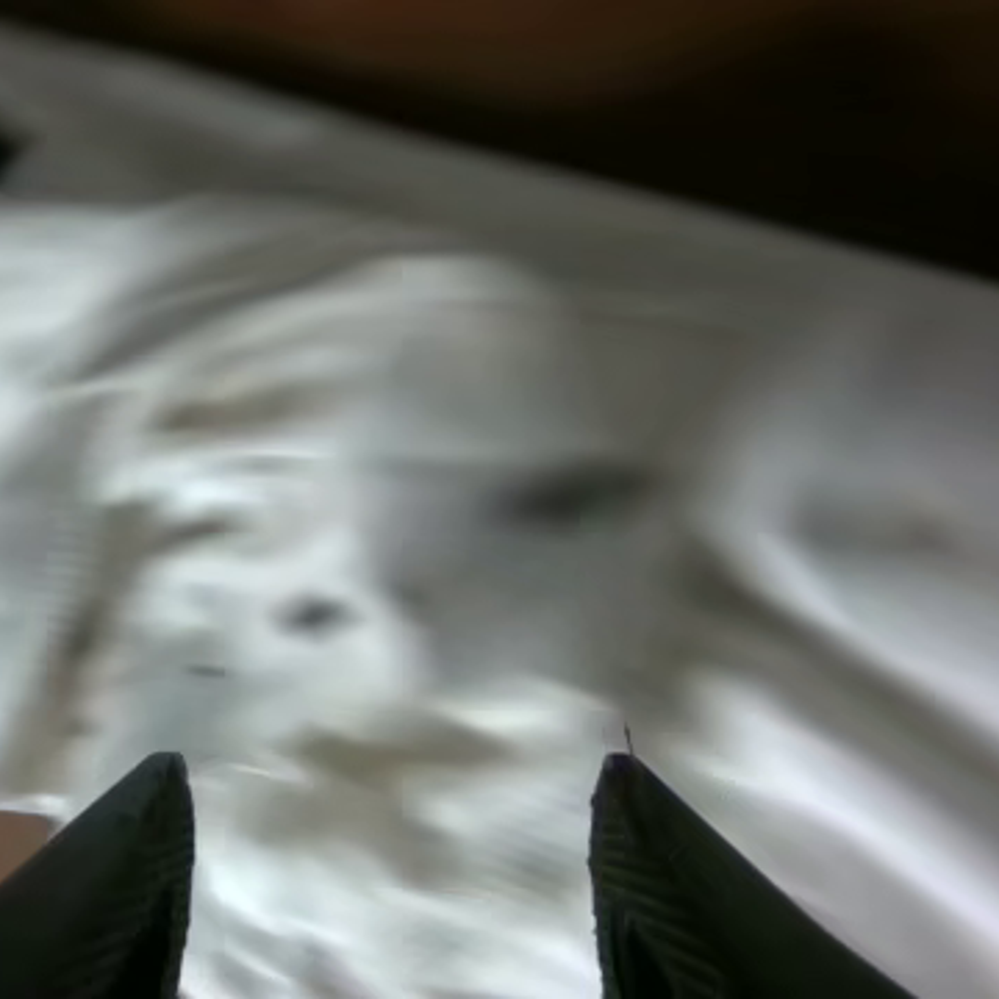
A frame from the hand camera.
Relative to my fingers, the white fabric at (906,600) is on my right.
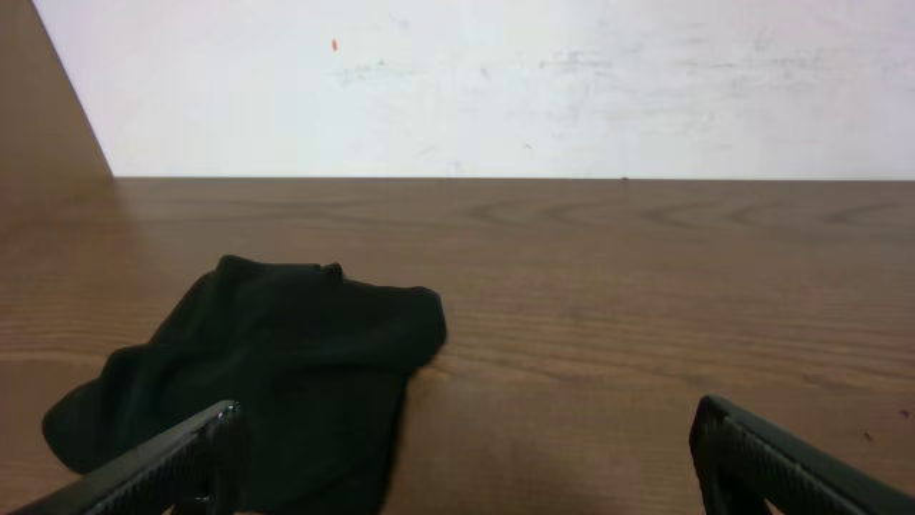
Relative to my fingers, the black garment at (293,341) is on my left.
